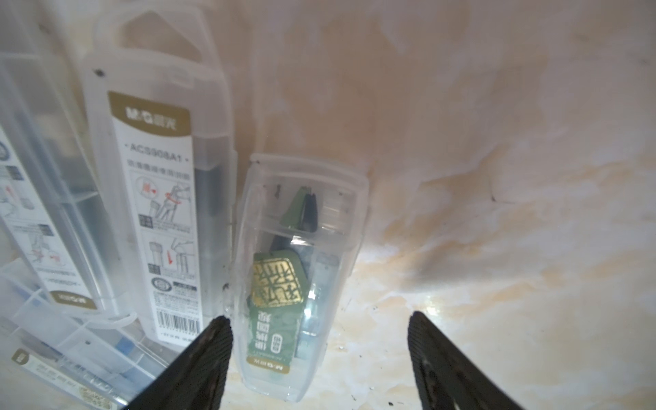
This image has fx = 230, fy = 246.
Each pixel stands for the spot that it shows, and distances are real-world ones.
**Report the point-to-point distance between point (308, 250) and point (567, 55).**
9.2 centimeters

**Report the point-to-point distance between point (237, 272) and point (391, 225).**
6.3 centimeters

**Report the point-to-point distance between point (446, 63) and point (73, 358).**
24.2 centimeters

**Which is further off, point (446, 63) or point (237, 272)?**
point (237, 272)

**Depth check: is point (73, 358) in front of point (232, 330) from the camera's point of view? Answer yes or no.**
no

